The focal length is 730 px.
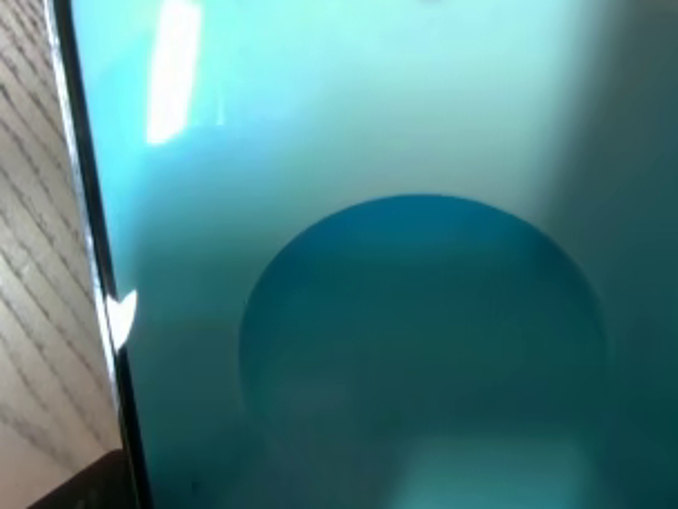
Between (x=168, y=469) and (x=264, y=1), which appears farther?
(x=168, y=469)

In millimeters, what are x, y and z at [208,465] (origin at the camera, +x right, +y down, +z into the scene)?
(-15, 25, 87)

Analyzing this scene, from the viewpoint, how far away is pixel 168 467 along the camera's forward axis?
3.44 inches

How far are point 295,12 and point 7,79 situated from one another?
16.2 centimetres

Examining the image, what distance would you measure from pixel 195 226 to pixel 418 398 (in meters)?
0.030

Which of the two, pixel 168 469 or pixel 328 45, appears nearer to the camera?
pixel 328 45

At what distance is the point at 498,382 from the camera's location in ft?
0.259

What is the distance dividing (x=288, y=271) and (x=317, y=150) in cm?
1.3

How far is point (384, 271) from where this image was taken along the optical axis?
7.5cm

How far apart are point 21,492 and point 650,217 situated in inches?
9.80

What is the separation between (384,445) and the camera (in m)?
0.083

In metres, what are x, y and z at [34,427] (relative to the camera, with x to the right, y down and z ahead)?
(-0.099, 0.056, 0.248)

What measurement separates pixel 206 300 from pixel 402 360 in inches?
0.87

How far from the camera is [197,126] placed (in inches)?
2.80

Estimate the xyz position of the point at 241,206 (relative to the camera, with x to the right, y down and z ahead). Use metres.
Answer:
(-0.010, -0.005, 0.074)

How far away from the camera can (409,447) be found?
0.083 meters

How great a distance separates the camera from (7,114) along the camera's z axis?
20.6 cm

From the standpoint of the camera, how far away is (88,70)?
7.0 centimetres

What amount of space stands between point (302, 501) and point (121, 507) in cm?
2.4

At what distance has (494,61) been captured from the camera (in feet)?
0.215
